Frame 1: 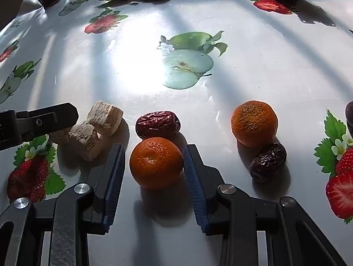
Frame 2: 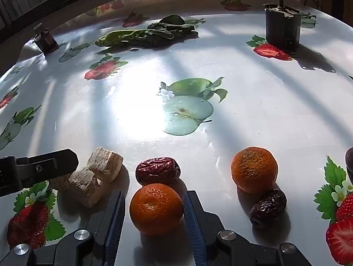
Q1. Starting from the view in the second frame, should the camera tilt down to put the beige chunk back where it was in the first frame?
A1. yes

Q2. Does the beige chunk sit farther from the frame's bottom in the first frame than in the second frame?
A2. yes

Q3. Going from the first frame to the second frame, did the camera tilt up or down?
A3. up

